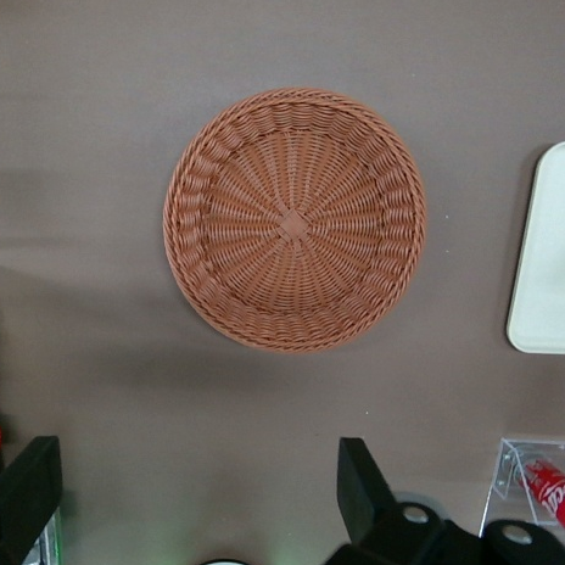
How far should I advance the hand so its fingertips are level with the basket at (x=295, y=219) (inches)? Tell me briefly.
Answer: 17 inches along the approach axis.
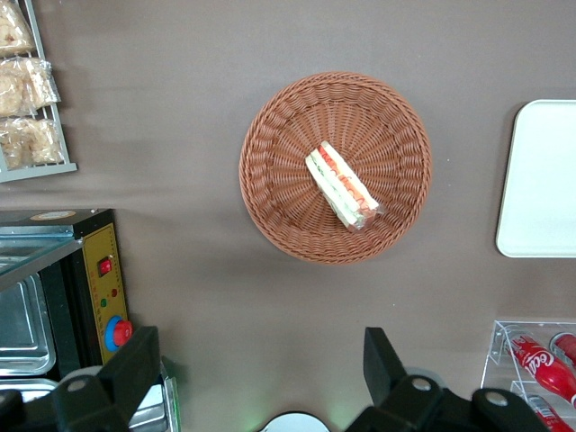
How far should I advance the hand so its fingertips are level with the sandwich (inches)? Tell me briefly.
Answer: 14 inches along the approach axis.
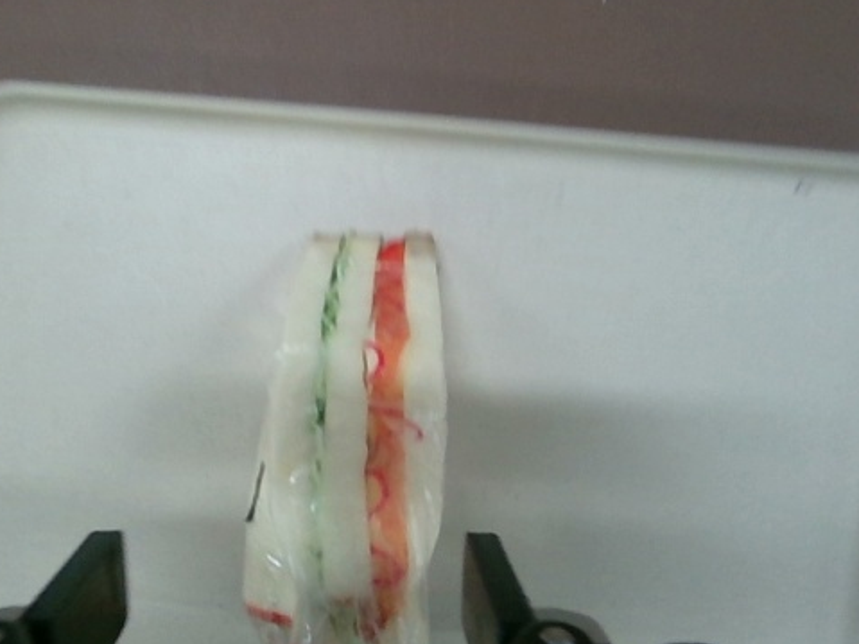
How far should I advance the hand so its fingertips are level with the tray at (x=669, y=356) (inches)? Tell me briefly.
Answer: 4 inches along the approach axis.
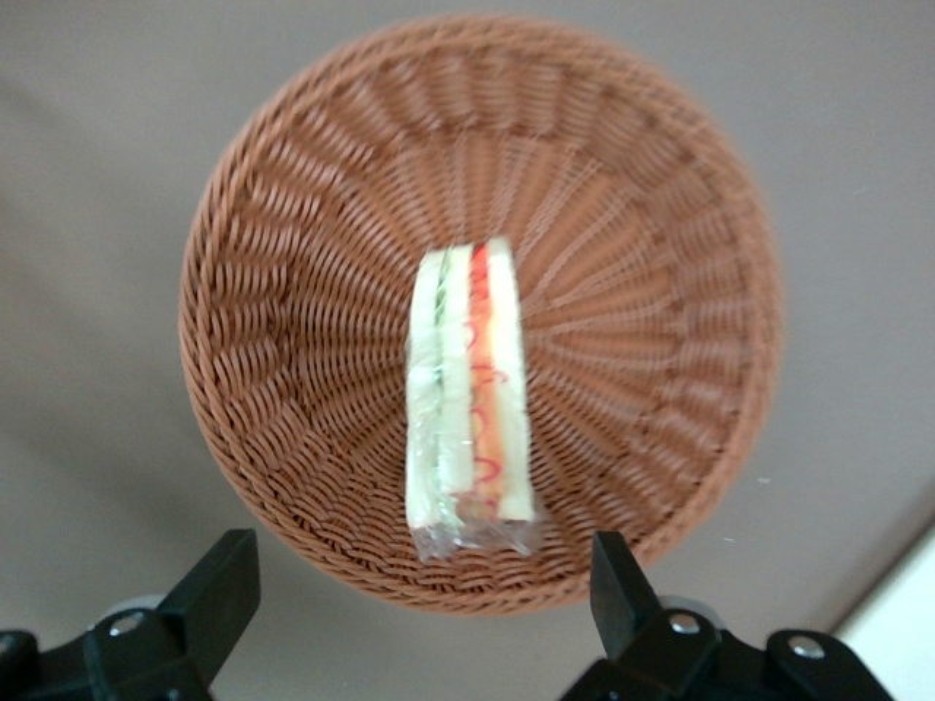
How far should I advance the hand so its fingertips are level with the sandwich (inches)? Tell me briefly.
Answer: 3 inches along the approach axis.
